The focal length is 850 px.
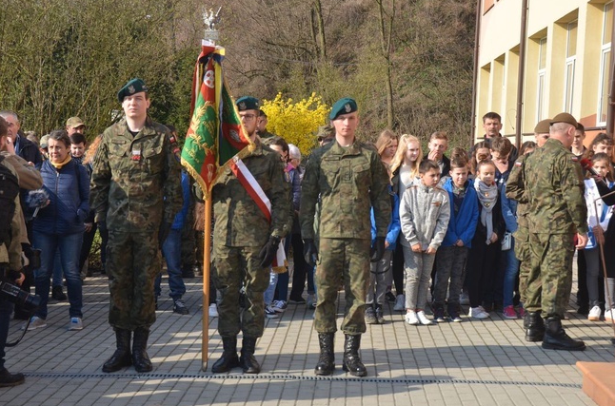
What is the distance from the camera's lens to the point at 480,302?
366 inches

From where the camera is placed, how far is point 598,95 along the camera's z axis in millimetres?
15305

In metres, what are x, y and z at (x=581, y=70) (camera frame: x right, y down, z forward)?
(5.00, -2.42, 15.44)

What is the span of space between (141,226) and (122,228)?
0.49 ft

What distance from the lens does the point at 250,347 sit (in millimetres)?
6655

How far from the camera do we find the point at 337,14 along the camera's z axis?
37509 millimetres

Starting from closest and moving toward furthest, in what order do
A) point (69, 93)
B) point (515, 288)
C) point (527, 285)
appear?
point (527, 285) < point (515, 288) < point (69, 93)

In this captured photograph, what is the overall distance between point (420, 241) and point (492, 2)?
1897cm

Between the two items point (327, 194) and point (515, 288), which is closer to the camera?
point (327, 194)

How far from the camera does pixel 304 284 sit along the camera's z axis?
9.91 meters

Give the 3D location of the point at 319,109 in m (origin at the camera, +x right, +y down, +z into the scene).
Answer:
(0.41, -3.25, 29.50)

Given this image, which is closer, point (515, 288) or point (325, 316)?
point (325, 316)

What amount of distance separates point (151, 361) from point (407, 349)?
224 cm

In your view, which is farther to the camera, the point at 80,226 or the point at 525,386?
the point at 80,226

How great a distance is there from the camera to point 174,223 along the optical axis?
9525 mm

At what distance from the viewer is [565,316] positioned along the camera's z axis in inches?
364

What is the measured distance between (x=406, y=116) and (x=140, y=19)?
18.1 metres

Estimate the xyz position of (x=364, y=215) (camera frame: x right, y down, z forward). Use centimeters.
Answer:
(44, 10, 664)

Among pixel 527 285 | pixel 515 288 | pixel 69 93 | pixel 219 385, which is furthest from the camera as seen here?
pixel 69 93

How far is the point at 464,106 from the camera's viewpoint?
3283 cm

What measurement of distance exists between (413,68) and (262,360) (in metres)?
28.0

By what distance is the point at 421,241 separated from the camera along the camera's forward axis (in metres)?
8.68

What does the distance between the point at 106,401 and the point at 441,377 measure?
2.51 metres
